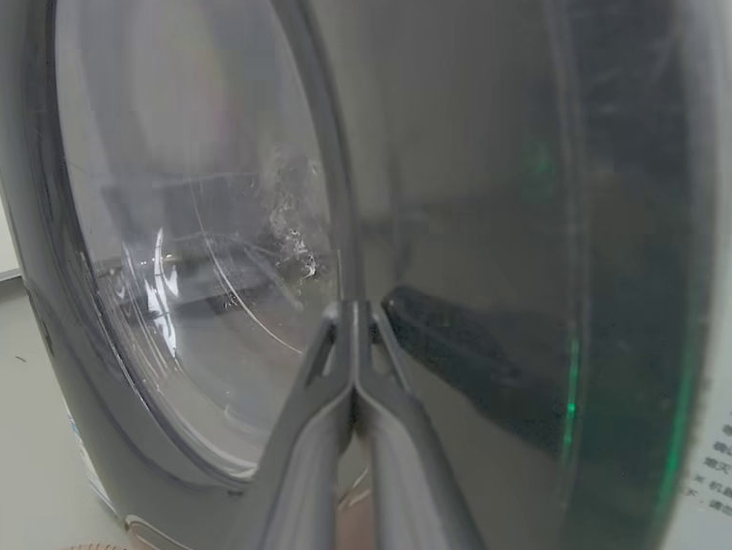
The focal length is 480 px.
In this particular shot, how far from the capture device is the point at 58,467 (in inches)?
27.03

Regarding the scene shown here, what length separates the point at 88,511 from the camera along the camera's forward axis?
62.1 cm

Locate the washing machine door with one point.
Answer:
(470, 168)

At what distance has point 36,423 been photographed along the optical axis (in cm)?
76.5

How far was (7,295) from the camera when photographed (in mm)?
1155

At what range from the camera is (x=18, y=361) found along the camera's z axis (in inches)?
35.98
